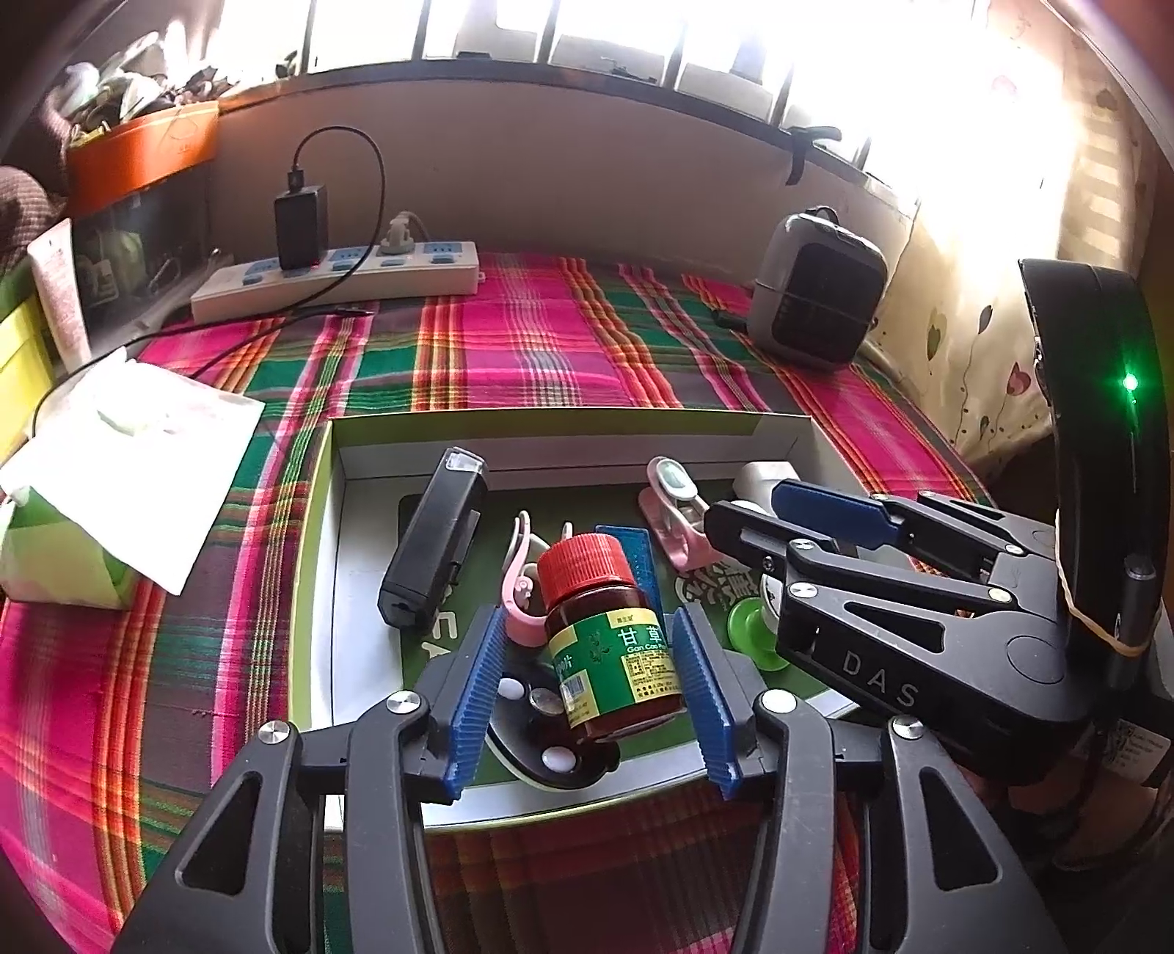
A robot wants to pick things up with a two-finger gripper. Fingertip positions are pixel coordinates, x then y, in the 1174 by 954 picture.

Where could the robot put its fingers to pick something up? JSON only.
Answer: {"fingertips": [[393, 539], [500, 574]]}

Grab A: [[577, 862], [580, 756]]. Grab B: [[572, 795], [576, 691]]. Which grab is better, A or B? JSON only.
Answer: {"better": "A", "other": "finger_hits_object"}

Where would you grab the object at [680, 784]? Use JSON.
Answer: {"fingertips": [[553, 776], [572, 853]]}

